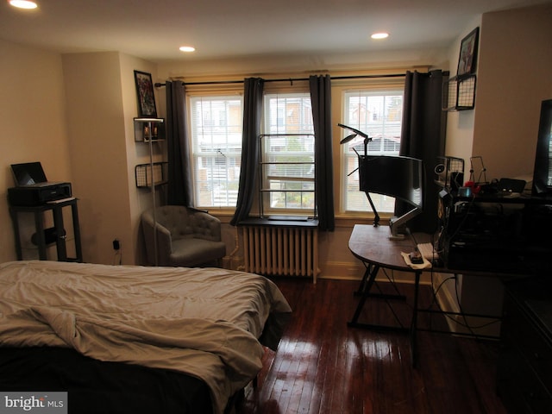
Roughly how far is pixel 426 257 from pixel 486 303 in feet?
2.46

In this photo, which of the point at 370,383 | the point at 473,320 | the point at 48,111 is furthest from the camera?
the point at 48,111

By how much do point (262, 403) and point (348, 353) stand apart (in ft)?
2.57

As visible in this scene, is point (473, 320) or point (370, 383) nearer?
point (370, 383)

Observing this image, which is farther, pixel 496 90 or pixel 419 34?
pixel 419 34

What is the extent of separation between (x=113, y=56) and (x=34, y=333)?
2757 mm

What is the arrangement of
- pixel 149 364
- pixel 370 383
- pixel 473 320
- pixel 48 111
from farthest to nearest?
pixel 48 111, pixel 473 320, pixel 370 383, pixel 149 364

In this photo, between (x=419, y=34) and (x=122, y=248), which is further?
(x=122, y=248)

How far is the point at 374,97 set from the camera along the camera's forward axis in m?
3.90

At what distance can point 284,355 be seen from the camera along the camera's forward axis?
2727 mm

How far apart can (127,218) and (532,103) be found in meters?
3.54

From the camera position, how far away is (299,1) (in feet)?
7.72

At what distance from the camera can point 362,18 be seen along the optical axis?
2732 millimetres

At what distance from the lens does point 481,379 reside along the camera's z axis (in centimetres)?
242

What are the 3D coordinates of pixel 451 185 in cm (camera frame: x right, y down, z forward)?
(121, -15, 269)

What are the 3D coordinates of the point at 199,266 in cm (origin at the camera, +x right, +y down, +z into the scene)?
(-79, 62, 402)

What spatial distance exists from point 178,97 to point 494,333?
356 cm

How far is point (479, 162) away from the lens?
2.75 m

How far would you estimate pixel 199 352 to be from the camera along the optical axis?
1.60 metres

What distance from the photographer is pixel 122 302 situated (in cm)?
208

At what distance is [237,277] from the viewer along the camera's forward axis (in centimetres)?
237

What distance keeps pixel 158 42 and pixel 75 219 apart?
68.1 inches

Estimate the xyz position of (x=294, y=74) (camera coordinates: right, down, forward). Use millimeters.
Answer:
(188, -1344, 3971)
